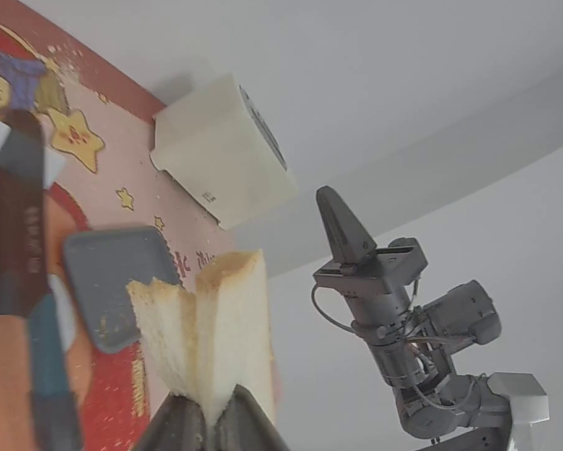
Would you say the grey plate located at (114, 285) or the cream toaster located at (221, 150) is farther from the camera?
the cream toaster
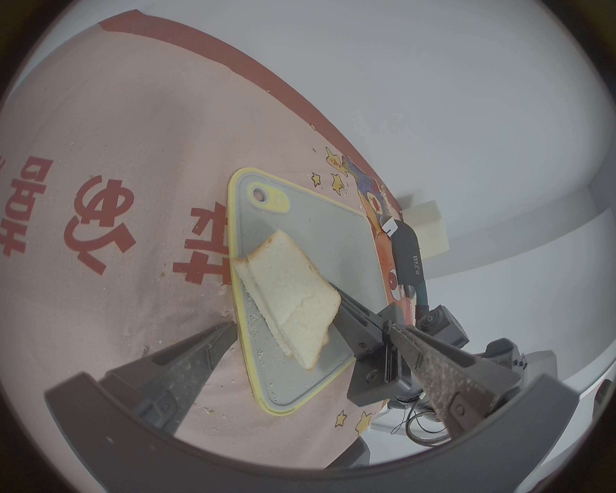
Would you say the surface at (390, 267) or the surface at (243, 262) is farther from the camera?
the surface at (390, 267)
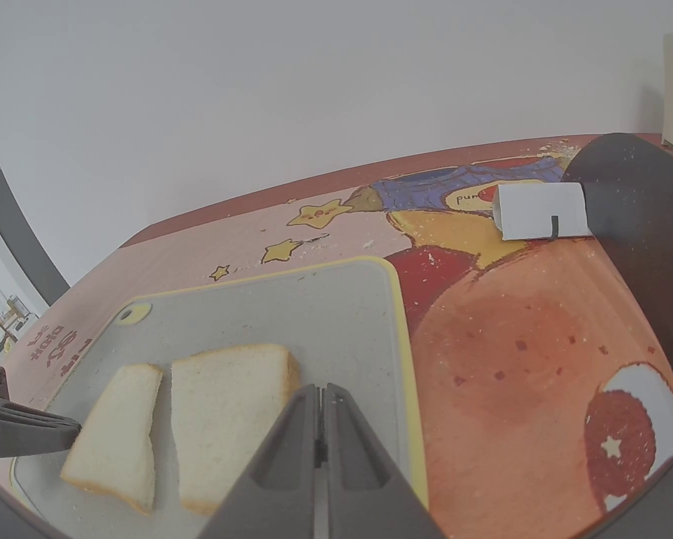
Would you say the surface at (95, 143) or the surface at (167, 254) is farther from the camera?
the surface at (95, 143)
